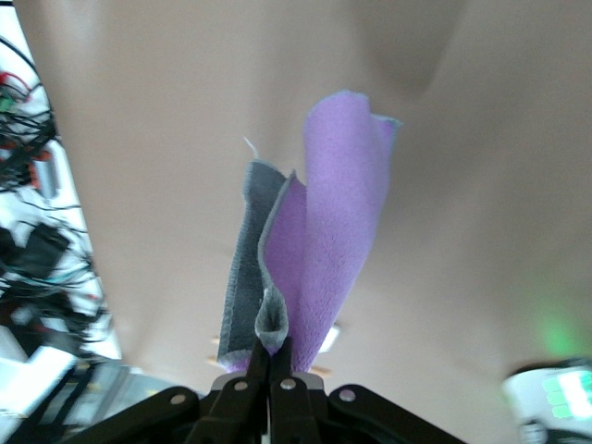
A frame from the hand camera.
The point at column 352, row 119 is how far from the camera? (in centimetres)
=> 21.1
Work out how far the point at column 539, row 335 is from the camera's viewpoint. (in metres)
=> 0.645
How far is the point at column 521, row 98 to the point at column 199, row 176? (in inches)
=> 17.7
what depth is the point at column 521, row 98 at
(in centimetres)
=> 40.0
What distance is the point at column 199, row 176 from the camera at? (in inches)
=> 22.6
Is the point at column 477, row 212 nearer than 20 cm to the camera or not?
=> No
